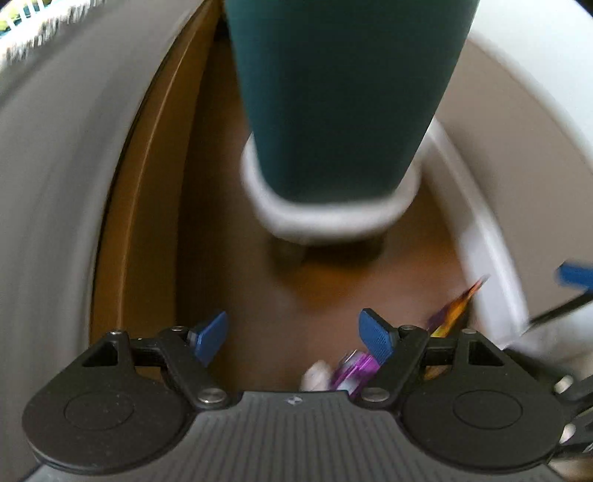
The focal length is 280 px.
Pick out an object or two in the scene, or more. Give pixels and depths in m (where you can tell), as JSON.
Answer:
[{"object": "bed", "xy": [48, 148]}, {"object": "floor", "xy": [237, 260], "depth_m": 0.501}, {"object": "purple wrapper", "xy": [354, 369]}, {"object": "teal bin", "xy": [345, 93], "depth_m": 0.196}, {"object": "white round stool", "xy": [326, 211], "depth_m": 0.333}, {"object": "white skirting", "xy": [486, 260], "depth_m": 0.435}]

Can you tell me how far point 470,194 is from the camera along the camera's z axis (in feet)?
1.503

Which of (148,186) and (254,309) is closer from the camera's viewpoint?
(148,186)

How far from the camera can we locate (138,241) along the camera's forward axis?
0.705 ft

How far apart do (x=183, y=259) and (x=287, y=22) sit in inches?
17.58

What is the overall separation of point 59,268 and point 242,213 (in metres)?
0.416

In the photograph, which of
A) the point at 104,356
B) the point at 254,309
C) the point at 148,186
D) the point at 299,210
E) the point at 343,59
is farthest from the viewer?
the point at 254,309

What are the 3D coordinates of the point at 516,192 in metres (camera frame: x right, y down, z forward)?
(0.361, -0.091, 0.339)

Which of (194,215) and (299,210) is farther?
(194,215)

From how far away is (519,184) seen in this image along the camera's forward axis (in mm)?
328

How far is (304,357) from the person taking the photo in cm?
42.4

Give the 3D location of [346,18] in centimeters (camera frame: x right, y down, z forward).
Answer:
(3.3, -15.0, 13.3)

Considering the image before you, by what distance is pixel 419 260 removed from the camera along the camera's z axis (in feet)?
1.640

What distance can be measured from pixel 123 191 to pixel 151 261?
0.239ft

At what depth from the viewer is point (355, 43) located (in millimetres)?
153

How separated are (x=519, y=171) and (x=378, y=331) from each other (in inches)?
16.38

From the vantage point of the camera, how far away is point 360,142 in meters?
0.250

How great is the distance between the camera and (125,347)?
0.076 metres
